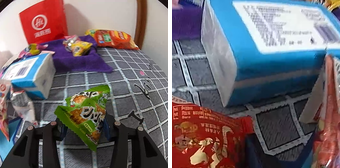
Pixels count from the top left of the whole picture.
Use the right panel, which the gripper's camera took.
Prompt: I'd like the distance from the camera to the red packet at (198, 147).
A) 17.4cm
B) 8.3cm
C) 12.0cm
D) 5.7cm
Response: B)

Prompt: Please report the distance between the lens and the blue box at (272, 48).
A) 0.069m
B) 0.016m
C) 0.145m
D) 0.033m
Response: C)

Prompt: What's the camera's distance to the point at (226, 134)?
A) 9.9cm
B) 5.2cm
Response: A)

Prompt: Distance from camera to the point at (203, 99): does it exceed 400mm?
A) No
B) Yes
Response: A)

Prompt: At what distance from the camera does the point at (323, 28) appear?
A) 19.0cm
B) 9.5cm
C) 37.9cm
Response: A)

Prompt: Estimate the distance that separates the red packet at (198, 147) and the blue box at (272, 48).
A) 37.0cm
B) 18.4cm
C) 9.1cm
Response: C)

